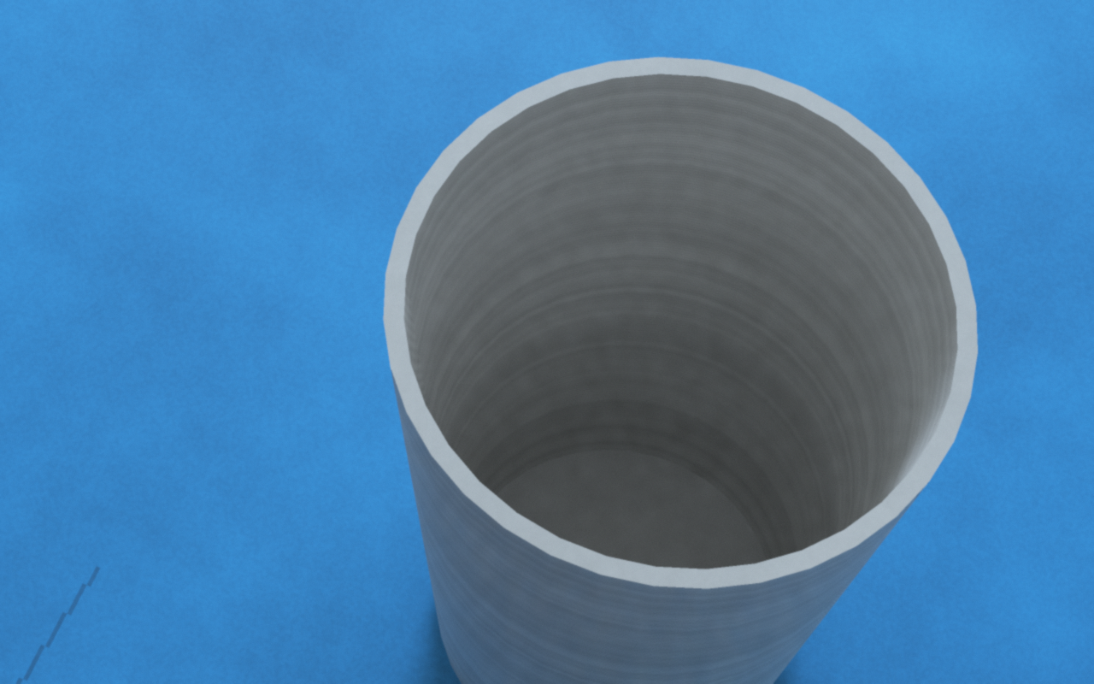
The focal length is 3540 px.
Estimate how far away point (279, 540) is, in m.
0.619
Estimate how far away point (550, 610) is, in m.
0.526
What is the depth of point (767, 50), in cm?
67.3
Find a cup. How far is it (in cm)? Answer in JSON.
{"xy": [667, 371], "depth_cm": 60.5}
